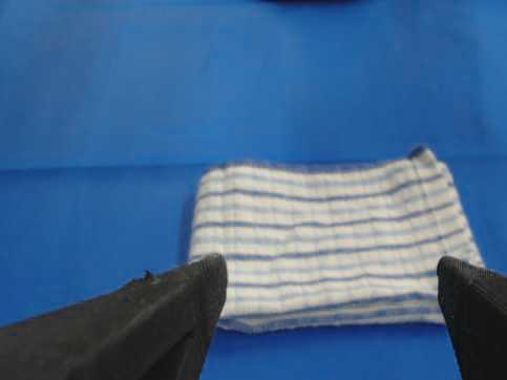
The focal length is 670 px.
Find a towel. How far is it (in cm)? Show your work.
Location: (331, 245)
Opposite edges: (188, 255), (471, 233)
Span in the image = √((471 − 188)² + (255 − 233)²) = 284 px
Real span ≈ 18.6 cm
Distance = focal length × real span ÷ span in the image = 670 × 18.6 ÷ 284 = 43.9 cm
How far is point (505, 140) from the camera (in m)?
0.536
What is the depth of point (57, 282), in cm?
43.1
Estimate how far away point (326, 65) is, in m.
0.616
